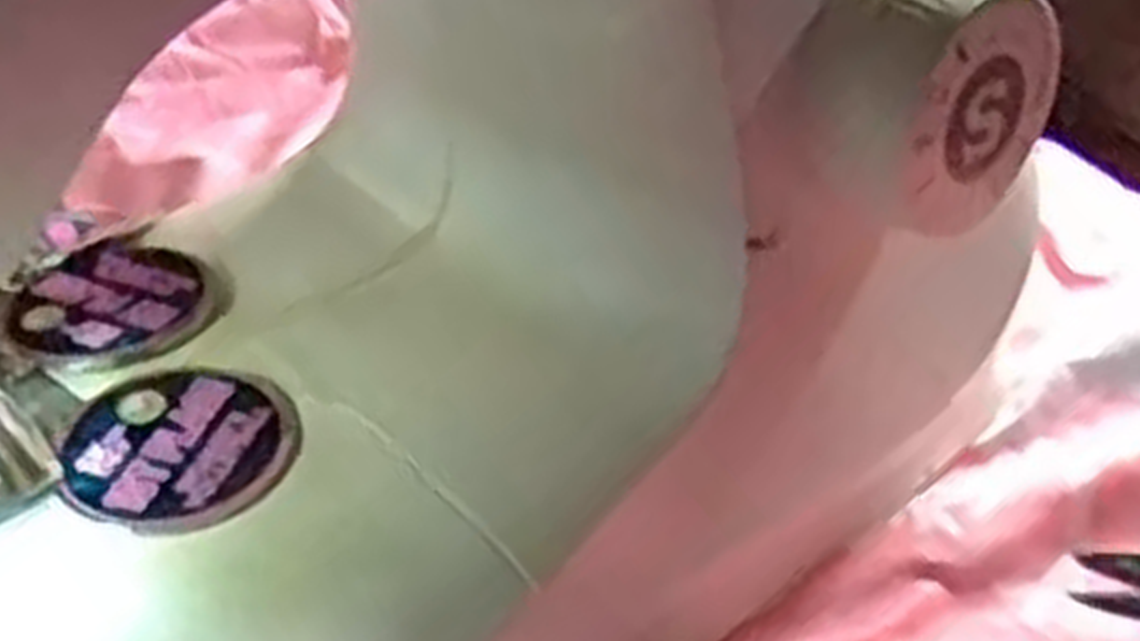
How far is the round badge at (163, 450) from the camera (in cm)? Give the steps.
Edges: (58, 447), (298, 447)
True span ~ 5.3 cm
Span in pixels = 298 - 58 = 240 px
Focal length ~ 1640 px
Distance from the camera = focal length * true span / span in pixels = 1640 * 5.3 / 240 = 36.2 cm
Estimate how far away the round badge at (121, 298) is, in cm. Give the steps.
Edges: (0, 345), (214, 272)
True span ~ 5.8 cm
Span in pixels = sqrt((214 - 0)**2 + (345 - 272)**2) = 226 px
Distance from the camera = focal length * true span / span in pixels = 1640 * 5.8 / 226 = 42.1 cm
